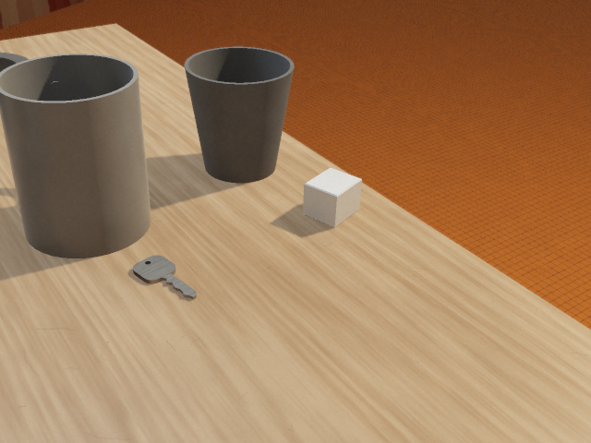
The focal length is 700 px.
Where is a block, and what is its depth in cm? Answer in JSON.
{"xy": [331, 197], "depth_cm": 51.3}
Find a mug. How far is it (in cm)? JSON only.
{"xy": [77, 152], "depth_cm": 43.9}
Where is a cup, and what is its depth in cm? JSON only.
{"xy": [239, 109], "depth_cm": 53.3}
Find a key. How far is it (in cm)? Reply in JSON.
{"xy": [161, 272], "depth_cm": 46.4}
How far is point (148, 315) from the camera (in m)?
0.432
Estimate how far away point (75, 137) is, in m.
0.434
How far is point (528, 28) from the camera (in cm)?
428.4
